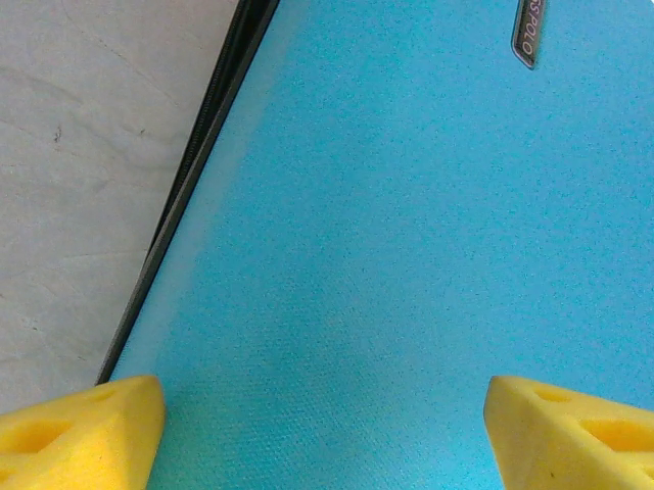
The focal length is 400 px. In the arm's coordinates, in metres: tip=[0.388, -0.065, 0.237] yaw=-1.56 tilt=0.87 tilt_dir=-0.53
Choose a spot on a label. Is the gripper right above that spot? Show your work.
Label: pixel (528, 31)
Where the gripper would land: (299, 393)
Gap right in the picture ~ 0.096 m
Gap up in the picture ~ 0.141 m
Picture right, in the arm's axes = (cos(yaw), sin(yaw)) = (cos(-1.56), sin(-1.56)) = (0.011, -1.000)
Picture up, in the arm's axes = (-sin(yaw), cos(yaw)) = (1.000, 0.011)
Move = gap right * picture right + gap up * picture up = 0.096 * (0.011, -1.000) + 0.141 * (1.000, 0.011) = (0.142, -0.094) m
New position = tip + move = (0.388, -0.065) + (0.142, -0.094) = (0.530, -0.159) m
Distance to move = sqrt(0.142**2 + (-0.094)**2) = 0.170 m
Lined up (within 0.02 m)? 0.170 >= 0.02, so no
